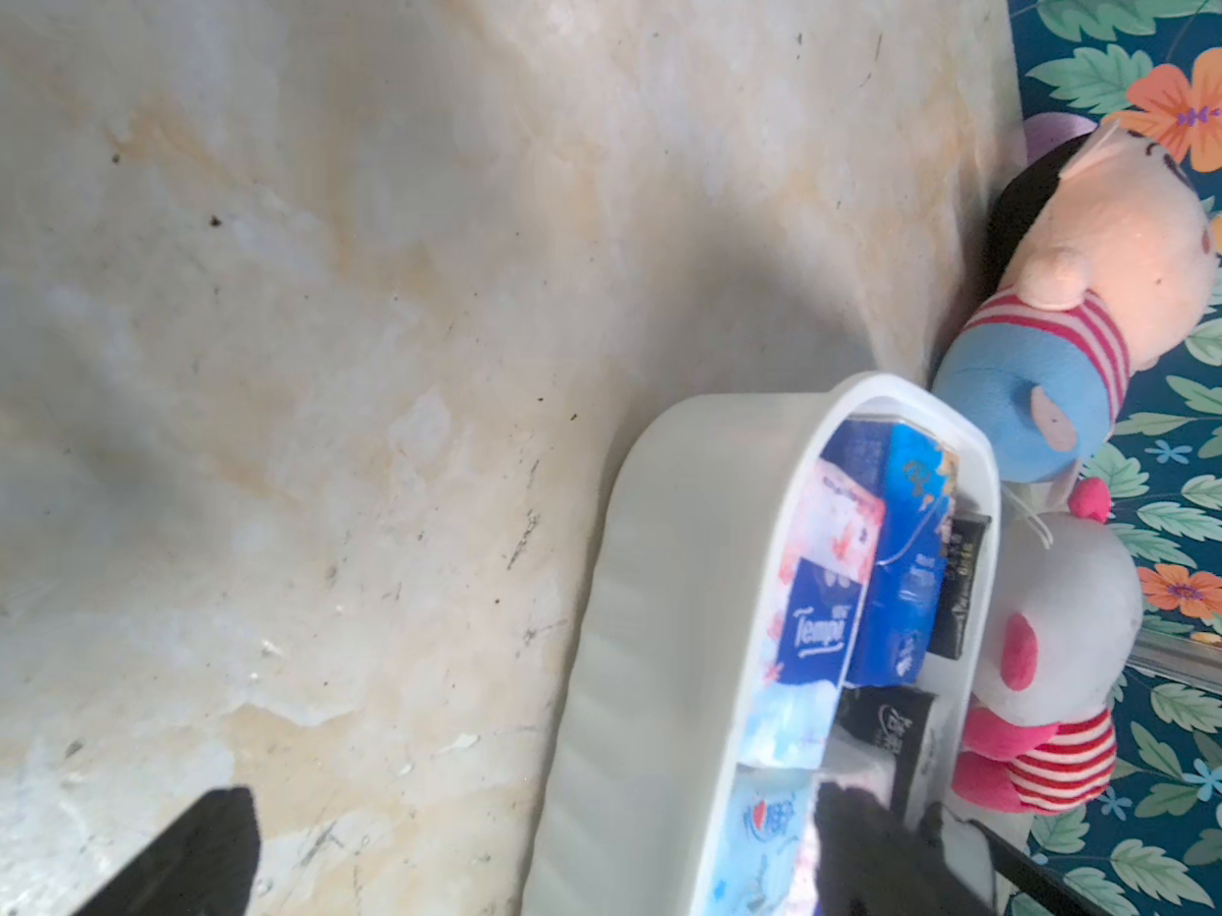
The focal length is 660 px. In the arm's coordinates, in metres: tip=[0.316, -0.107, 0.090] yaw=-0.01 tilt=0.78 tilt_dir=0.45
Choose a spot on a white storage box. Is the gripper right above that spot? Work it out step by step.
White storage box: at (660, 692)
Spot straight below the gripper: (332, 645)
Error right in the image ≈ 0.059 m
Error up in the image ≈ -0.013 m
Image right, in the arm's axes = (cos(yaw), sin(yaw)) = (cos(-0.01), sin(-0.01)) = (1.000, -0.010)
Image up, in the arm's axes = (-sin(yaw), cos(yaw)) = (0.010, 1.000)
Move = error right * image right + error up * image up = 0.059 * (1.000, -0.010) + (-0.013) * (0.010, 1.000) = (0.059, -0.014) m
Goal = tip + move = (0.316, -0.107) + (0.059, -0.014) = (0.375, -0.121) m
Distance to move = sqrt(0.059^2 + (-0.014)^2) = 0.061 m
Lined up (within 0.02 m)? 0.061 >= 0.02, so no
